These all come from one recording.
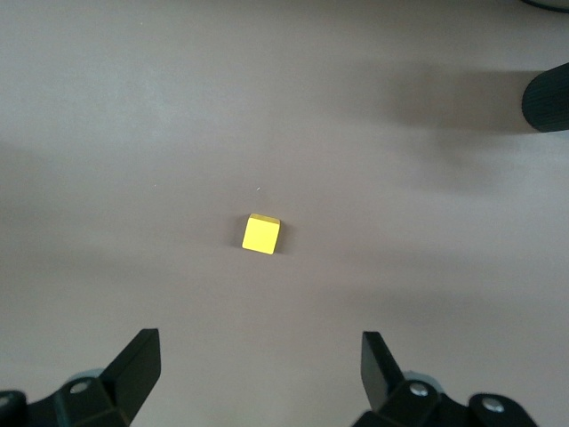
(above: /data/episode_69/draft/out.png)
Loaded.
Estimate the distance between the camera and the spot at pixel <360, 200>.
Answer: 22.8 inches
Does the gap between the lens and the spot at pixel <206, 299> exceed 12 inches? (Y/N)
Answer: Y
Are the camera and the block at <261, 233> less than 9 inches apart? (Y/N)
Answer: N
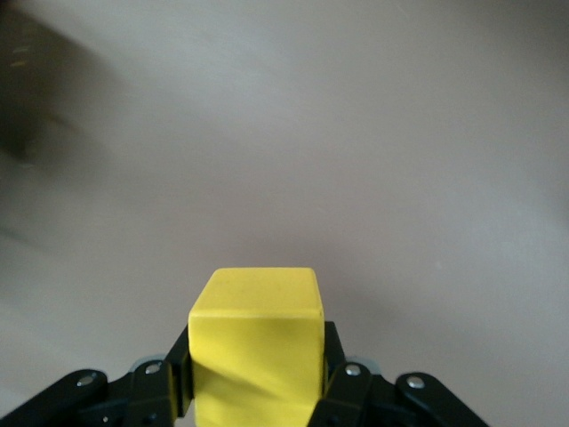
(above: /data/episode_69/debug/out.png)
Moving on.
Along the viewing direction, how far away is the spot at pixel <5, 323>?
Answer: 19.1 inches
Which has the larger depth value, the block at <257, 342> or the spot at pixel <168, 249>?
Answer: The spot at pixel <168, 249>
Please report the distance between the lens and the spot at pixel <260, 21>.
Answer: 16.3 inches
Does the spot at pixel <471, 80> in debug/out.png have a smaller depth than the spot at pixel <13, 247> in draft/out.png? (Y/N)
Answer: Y
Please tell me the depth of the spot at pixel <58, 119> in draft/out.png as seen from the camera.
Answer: 22.3 inches
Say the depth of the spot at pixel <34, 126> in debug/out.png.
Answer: 17.3 inches
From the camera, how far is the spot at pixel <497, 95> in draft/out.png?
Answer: 21.7 inches
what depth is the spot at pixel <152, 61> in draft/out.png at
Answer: 21.8 inches
